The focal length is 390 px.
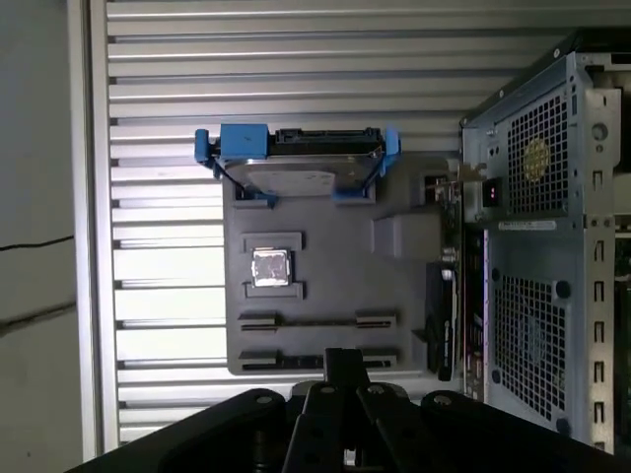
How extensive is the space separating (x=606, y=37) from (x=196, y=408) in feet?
1.389

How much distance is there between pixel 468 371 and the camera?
1.164ft

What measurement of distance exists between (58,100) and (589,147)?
1.400 metres

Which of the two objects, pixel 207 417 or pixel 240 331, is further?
pixel 240 331

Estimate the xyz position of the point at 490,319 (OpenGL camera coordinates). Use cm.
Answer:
(14.3, -6.5, -31.8)

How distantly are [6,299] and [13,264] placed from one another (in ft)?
0.351

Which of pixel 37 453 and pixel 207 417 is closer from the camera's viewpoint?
pixel 207 417

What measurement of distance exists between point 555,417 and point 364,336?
0.551 ft

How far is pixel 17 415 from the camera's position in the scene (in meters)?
1.200

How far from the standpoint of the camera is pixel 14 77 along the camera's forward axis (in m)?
1.178

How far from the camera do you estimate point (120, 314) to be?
37.7 cm

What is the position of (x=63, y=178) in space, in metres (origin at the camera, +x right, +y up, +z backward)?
(-0.776, 0.191, -1.185)

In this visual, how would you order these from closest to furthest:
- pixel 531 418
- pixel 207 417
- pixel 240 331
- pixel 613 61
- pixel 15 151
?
pixel 207 417
pixel 613 61
pixel 531 418
pixel 240 331
pixel 15 151

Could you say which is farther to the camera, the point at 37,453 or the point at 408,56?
the point at 37,453

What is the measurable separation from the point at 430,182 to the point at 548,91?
0.109 metres

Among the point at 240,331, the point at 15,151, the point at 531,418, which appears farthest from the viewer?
the point at 15,151

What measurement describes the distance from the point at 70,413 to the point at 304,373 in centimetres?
119.2

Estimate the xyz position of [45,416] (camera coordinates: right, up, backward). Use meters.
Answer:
(-0.846, -0.549, -1.205)

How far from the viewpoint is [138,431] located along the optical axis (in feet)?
1.241

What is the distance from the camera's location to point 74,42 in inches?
14.56

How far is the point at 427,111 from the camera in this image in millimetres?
378

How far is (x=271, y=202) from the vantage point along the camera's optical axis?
361 mm

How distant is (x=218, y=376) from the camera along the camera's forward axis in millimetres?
379
